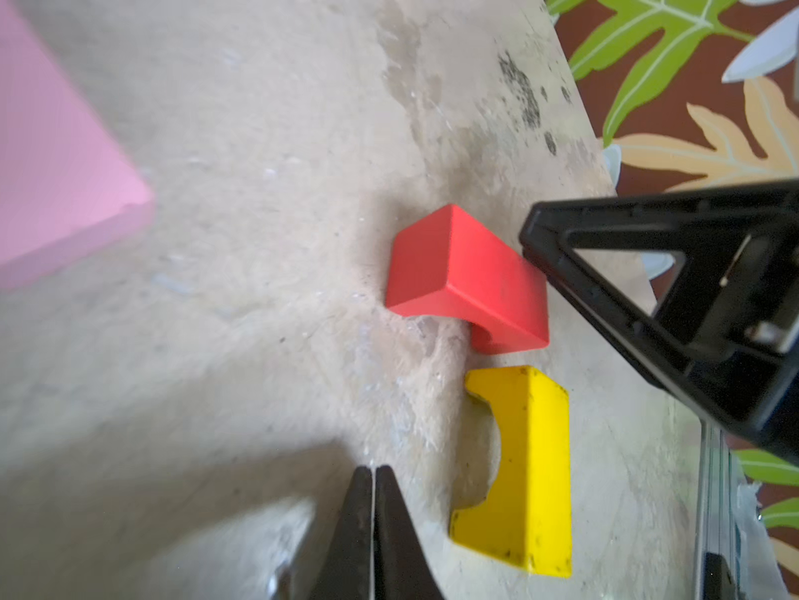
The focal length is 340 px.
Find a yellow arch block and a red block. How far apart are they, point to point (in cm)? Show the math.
Yellow arch block: at (516, 528), depth ≈ 10.2 cm
Red block: at (459, 273), depth ≈ 10.3 cm
Difference across the image ≈ 7.4 cm
Depth difference = 10.3 − 10.2 = 0.1 cm
Straight-line distance = √(difference across the image² + depth difference²) = √(7.4² + 0.1²) = 7.4 cm
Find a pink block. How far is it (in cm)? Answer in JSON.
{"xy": [13, 171], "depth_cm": 5.7}
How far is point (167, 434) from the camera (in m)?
0.075
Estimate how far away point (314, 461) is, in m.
0.094
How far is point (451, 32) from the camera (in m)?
0.201
